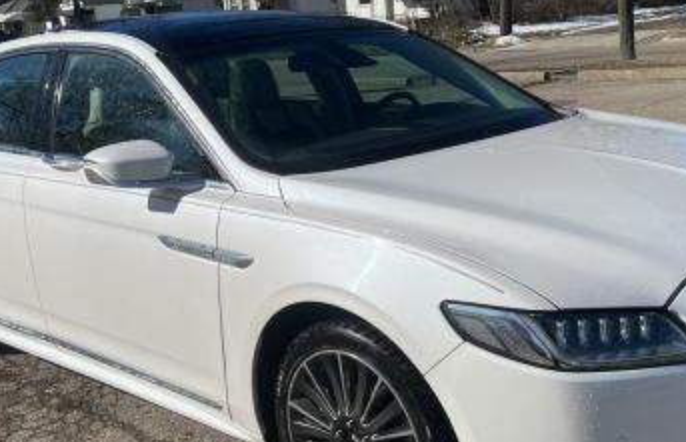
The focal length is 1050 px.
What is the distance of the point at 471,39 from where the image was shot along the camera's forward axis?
37.9 m

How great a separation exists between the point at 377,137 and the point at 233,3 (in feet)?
247

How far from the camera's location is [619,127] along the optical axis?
4.22 metres

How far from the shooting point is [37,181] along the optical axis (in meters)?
4.31

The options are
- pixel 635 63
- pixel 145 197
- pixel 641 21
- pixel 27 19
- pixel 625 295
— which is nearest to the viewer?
pixel 625 295

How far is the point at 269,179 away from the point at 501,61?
83.0ft

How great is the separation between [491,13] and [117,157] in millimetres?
51896

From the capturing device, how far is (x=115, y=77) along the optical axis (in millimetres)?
4162

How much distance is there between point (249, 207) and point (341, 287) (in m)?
0.54

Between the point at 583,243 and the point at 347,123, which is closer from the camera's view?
the point at 583,243

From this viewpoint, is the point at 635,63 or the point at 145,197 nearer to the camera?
the point at 145,197

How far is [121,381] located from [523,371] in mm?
1963

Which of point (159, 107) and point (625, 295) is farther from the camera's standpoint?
point (159, 107)

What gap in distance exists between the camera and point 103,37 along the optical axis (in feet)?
14.1

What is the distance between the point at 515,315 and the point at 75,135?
2309 millimetres

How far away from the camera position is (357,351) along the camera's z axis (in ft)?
9.85

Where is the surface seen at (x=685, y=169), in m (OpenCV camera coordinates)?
(1.13, -0.17, 3.41)

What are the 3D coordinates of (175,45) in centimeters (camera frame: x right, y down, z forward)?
(-63, -67, 406)

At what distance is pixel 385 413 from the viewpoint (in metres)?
3.03

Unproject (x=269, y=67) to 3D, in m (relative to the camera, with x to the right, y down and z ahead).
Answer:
(-0.28, -0.59, 4.06)

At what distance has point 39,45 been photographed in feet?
15.2

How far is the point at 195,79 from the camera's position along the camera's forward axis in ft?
12.7

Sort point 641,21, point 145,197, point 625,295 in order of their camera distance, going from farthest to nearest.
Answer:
point 641,21 > point 145,197 > point 625,295
